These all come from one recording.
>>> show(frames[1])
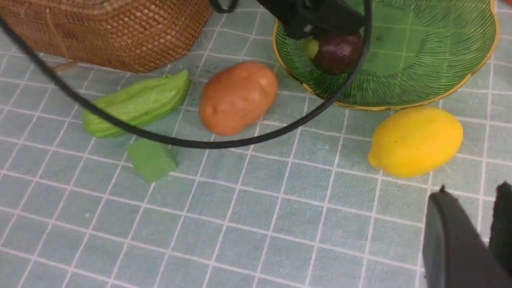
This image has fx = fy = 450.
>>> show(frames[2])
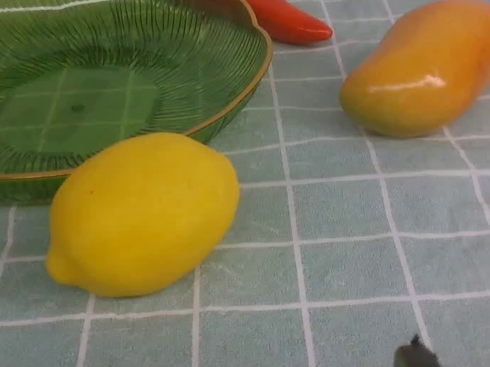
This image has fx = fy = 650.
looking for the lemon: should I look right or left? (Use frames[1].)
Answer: Right
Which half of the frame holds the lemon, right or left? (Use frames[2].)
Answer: Left
